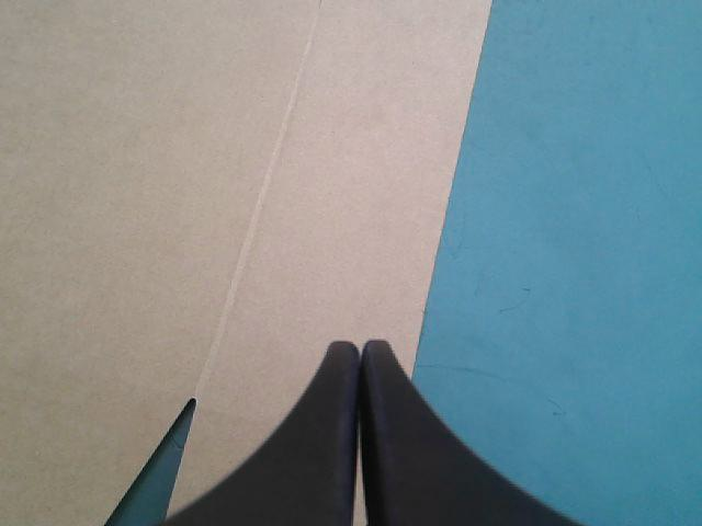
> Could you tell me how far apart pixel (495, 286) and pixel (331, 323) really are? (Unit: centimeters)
~9 centimeters.
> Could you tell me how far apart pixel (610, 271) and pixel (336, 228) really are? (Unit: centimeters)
~15 centimeters.
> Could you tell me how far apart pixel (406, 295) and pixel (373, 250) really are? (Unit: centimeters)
~3 centimeters.
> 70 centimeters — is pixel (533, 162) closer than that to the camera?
Yes.
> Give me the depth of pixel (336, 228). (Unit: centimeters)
~29 centimeters.
